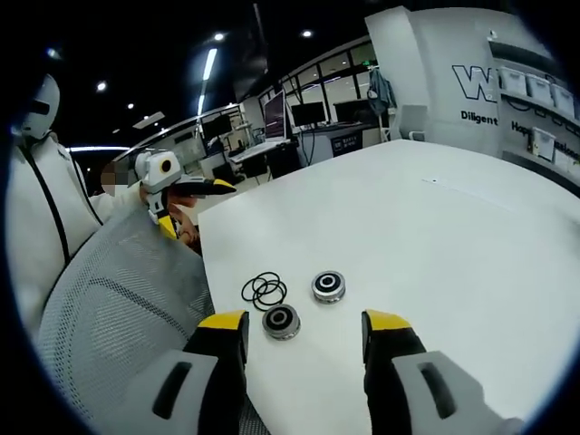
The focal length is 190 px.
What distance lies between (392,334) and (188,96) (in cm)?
526.6

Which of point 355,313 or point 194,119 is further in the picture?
point 194,119

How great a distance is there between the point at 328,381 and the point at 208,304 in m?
0.246

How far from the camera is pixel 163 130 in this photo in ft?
13.337

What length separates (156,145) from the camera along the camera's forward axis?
4135mm

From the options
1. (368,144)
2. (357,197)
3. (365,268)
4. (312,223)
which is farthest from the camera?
(368,144)

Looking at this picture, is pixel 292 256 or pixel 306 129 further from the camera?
pixel 306 129

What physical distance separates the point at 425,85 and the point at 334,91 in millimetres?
2389

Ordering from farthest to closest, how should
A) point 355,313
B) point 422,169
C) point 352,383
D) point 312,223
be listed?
point 422,169 > point 312,223 > point 355,313 > point 352,383

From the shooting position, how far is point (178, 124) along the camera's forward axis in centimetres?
422.8

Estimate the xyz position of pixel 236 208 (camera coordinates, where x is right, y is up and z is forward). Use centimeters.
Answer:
(-18.3, 4.1, 54.9)

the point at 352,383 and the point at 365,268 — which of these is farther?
the point at 365,268

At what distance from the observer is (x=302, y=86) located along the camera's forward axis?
13.046 ft

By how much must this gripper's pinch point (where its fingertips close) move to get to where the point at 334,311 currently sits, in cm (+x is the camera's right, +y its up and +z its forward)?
(3.9, -4.2, 8.1)

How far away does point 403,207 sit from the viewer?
35.8 cm

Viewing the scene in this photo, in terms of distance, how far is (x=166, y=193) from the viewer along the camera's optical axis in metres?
0.300

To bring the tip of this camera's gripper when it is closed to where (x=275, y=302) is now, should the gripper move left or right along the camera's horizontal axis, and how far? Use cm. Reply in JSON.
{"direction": "left", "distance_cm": 3.5}

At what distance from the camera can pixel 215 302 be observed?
0.255 metres

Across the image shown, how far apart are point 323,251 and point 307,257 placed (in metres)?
0.027

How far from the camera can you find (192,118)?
14.305 ft

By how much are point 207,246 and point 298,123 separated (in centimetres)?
260.9

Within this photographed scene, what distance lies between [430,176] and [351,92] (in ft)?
11.956

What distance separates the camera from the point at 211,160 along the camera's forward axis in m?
3.521

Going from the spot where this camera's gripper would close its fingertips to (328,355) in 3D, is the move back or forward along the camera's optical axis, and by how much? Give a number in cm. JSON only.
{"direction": "forward", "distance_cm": 3.4}

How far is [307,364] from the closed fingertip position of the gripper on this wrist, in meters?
0.087

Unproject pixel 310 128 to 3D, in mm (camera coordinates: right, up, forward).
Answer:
(178, 1424, 2646)

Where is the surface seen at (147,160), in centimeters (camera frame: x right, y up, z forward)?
(-28.1, 11.5, 26.1)
